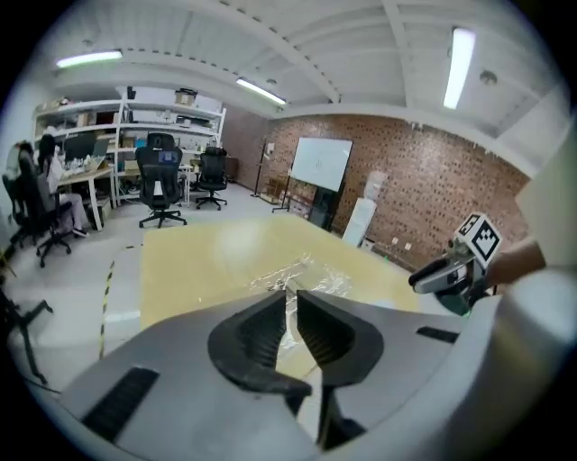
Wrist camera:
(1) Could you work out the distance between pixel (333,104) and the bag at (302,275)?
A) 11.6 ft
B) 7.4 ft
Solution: A
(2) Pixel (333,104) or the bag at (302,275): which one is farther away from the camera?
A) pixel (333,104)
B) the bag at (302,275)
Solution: A
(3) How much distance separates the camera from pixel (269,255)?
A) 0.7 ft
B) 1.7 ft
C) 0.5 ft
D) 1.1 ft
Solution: D
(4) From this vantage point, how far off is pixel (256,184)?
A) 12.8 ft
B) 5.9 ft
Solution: A
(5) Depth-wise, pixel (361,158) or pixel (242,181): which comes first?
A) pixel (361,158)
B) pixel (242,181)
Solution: A
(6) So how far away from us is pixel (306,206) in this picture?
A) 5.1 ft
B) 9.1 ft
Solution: B
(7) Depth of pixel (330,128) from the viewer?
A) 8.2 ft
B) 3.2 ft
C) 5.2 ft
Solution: A
